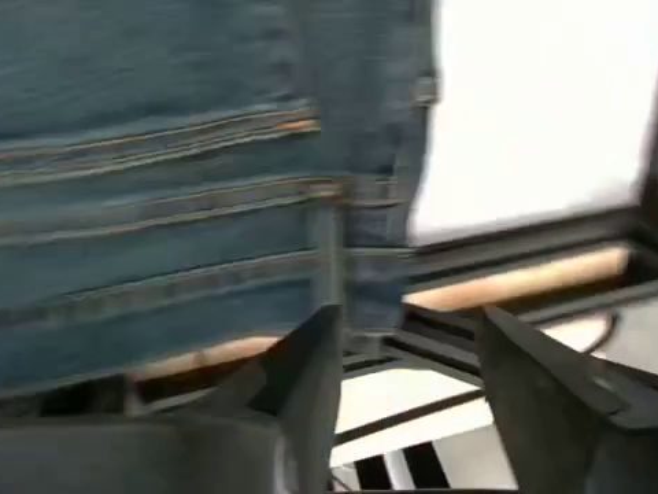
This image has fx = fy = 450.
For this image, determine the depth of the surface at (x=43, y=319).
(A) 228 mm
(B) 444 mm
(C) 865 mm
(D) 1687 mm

(A) 228 mm

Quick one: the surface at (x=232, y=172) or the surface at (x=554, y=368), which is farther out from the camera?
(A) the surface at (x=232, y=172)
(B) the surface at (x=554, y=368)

(A) the surface at (x=232, y=172)

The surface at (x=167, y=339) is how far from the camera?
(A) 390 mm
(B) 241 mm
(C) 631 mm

(B) 241 mm

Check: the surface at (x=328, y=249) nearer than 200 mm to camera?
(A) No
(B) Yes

(A) No

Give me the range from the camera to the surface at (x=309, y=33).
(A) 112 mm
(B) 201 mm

(B) 201 mm

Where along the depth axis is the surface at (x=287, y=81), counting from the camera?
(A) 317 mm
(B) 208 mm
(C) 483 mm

(B) 208 mm

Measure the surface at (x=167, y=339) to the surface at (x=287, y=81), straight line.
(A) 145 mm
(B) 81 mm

(A) 145 mm

